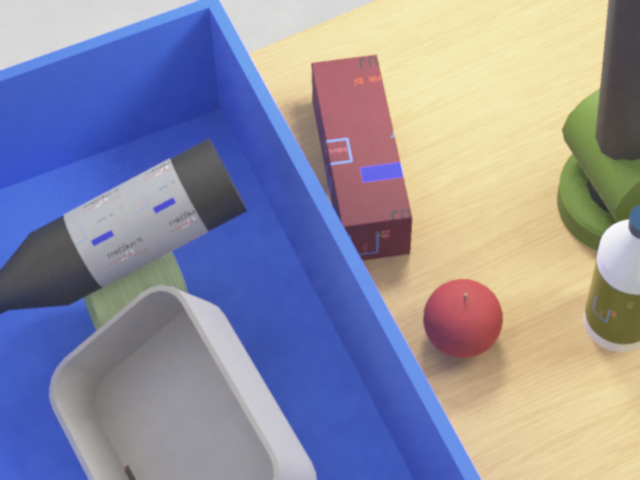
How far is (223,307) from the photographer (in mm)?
1705

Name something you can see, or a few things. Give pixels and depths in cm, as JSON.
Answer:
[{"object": "box", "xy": [361, 156], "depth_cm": 172.0}]

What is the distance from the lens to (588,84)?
1850mm

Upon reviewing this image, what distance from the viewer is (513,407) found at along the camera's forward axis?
164.6 centimetres

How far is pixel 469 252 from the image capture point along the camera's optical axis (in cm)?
173.9

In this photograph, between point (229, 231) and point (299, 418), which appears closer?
point (299, 418)

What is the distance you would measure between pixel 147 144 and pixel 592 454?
564 mm

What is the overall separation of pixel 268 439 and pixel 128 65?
0.442m

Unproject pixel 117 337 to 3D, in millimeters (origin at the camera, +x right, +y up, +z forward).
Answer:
(-187, -90, 1598)

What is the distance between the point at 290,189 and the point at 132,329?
0.661 ft

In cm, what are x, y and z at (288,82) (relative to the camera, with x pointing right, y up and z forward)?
(-3.4, 16.9, 185.6)

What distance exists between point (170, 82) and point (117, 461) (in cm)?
40.0

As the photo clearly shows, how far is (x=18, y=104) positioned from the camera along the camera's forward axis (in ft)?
5.537

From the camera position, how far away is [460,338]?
162.5 centimetres

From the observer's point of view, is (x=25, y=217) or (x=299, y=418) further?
(x=25, y=217)

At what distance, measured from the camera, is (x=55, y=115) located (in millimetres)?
1726

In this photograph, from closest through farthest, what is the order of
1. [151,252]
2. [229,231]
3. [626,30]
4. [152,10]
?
[626,30]
[151,252]
[229,231]
[152,10]

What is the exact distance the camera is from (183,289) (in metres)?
1.648
